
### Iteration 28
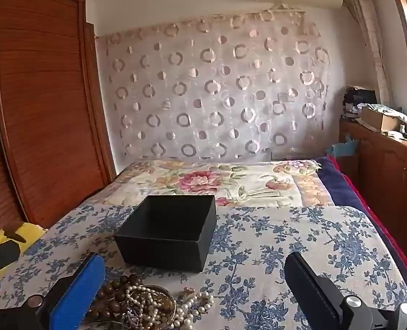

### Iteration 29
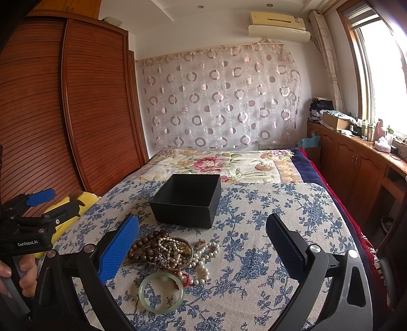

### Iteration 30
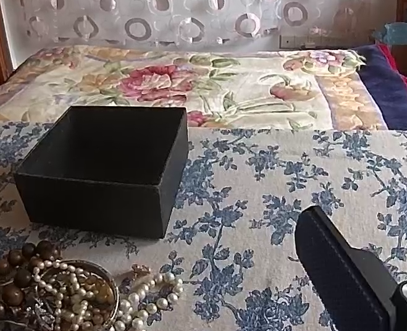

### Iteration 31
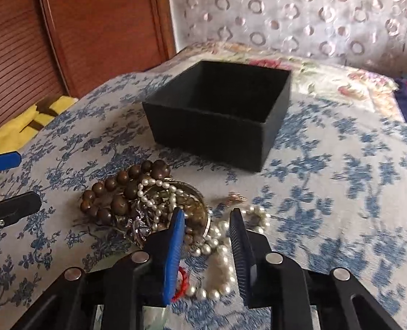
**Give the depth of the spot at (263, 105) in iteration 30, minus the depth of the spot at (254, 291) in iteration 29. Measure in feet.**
3.1 feet.

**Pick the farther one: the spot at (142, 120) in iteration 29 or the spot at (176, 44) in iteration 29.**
The spot at (142, 120) in iteration 29.

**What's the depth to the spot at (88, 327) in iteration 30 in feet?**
Approx. 0.7 feet.

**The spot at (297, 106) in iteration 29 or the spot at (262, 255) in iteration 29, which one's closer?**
The spot at (262, 255) in iteration 29.

